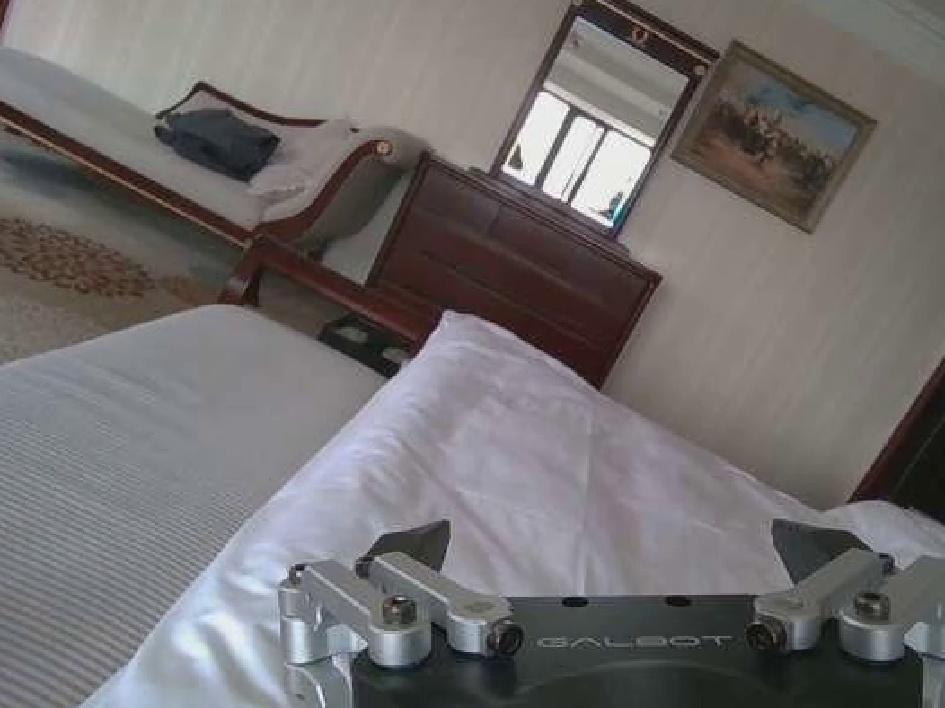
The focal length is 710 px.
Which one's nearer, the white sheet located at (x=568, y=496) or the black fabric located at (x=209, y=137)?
The white sheet, by the look of it.

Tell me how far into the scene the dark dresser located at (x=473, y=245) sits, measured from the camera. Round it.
Estimated at 308 cm.

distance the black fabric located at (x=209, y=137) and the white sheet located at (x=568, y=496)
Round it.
They're about 264 cm apart.

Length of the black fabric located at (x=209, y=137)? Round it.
close to 42 cm

